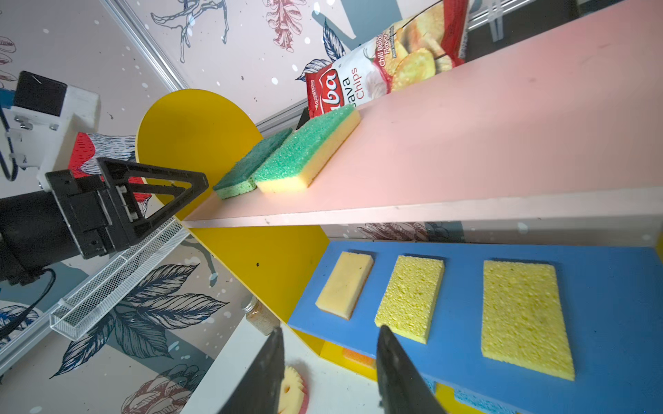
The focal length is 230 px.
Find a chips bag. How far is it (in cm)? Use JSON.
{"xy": [418, 49], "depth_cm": 28.8}
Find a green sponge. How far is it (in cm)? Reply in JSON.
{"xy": [236, 183], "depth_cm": 26.9}
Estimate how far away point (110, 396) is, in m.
0.557
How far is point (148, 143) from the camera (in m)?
0.303
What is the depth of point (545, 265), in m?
0.297
